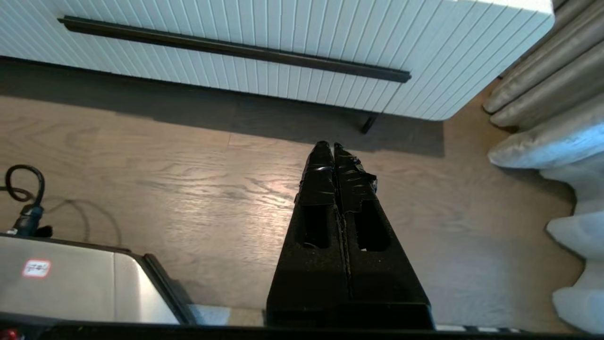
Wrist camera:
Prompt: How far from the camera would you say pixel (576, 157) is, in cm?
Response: It's 67.1 centimeters away.

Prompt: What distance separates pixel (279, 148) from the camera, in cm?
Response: Estimated at 75.6 centimeters.

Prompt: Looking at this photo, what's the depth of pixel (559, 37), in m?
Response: Close to 0.638 meters.

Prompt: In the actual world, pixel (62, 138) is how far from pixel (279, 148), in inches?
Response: 20.2 inches

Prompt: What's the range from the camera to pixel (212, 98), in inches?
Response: 30.9 inches, roughly.

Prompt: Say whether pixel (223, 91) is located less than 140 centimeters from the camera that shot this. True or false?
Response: True.

